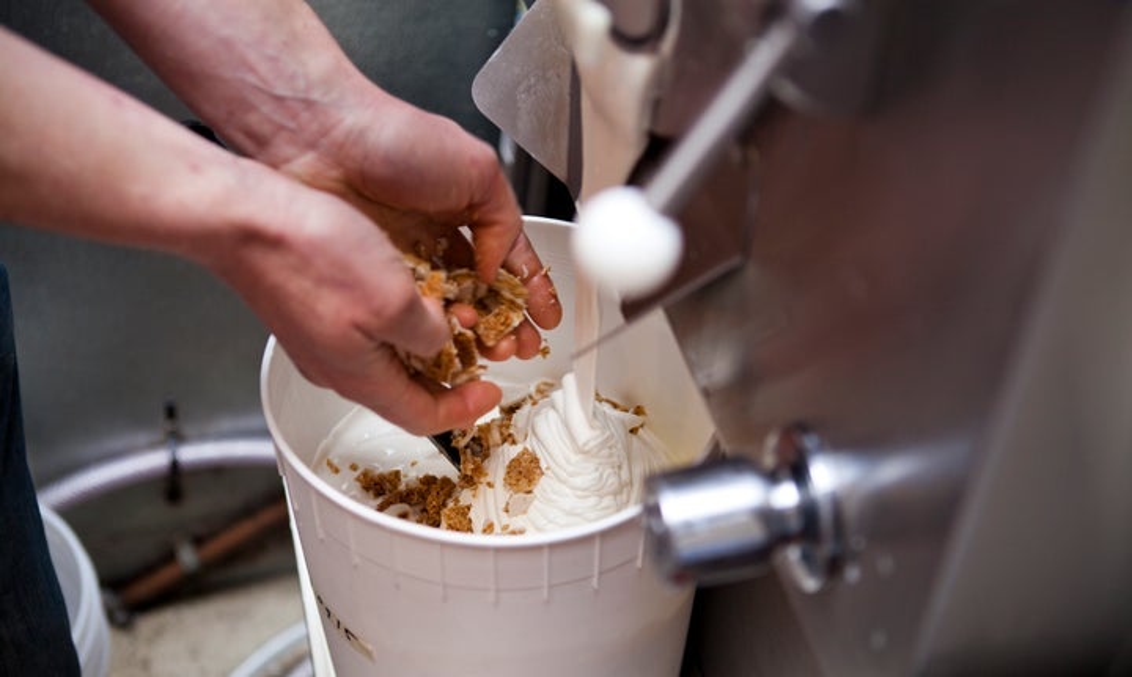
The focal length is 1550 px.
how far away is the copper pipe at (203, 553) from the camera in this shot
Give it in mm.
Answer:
1318 mm
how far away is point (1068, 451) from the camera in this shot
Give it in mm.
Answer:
516 mm
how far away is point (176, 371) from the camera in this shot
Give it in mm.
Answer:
1226 mm
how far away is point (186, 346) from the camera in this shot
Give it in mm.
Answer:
1210 mm
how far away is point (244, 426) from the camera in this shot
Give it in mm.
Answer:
1285 mm
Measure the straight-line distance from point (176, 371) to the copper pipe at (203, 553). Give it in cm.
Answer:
18.2 cm
